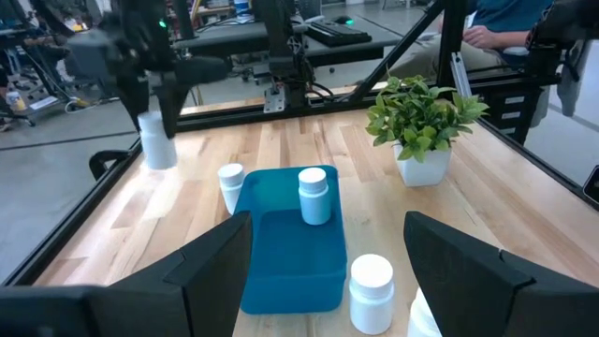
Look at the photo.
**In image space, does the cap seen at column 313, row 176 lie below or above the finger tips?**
Above

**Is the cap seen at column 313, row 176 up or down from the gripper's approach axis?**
Down

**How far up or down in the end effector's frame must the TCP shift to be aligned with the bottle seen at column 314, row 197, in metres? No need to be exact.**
Down: 0.10 metres

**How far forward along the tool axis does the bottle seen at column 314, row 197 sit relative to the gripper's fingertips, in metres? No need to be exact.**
About 0.24 metres

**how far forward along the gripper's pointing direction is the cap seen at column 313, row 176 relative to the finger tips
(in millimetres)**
About 246 millimetres

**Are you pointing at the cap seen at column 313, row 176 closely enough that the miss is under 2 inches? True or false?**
False

